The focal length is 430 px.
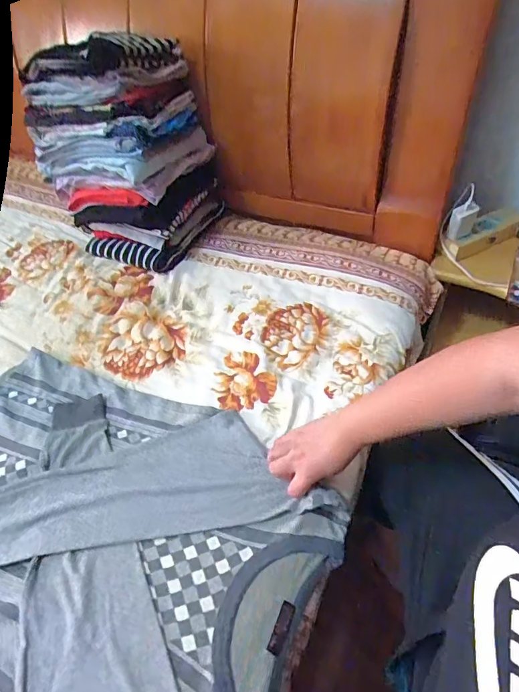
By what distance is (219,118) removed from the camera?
2.974 feet

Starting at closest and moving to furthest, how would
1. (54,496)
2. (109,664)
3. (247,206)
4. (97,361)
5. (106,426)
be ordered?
(109,664) < (54,496) < (106,426) < (97,361) < (247,206)

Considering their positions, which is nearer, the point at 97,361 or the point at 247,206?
the point at 97,361

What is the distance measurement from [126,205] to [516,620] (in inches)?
31.76

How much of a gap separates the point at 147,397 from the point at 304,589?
0.367m

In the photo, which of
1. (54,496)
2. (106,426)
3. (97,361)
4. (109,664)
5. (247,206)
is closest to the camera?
(109,664)

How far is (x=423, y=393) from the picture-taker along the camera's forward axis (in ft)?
1.391

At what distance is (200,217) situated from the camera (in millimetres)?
920

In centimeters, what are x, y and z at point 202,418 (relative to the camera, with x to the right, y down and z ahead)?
(-8.5, 10.8, 64.8)

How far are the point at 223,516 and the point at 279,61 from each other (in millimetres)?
856

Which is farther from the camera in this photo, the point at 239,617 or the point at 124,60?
the point at 124,60

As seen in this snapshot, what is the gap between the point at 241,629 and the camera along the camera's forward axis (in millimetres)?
487

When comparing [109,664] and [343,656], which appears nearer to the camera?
[109,664]

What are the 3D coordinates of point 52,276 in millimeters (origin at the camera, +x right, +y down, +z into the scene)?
(-429, -145, 900)

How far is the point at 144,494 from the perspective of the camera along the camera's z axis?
0.570m

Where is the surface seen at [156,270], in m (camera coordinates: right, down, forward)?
(-0.210, -0.155, 0.884)

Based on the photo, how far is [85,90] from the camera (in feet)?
2.331

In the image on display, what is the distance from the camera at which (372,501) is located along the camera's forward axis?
2.280ft

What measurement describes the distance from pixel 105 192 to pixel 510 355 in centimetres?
73.8

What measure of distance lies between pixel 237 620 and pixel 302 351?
1.272 ft

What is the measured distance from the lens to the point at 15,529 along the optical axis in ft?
1.847

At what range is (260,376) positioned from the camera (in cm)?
68.6

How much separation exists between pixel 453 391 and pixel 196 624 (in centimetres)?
37.3
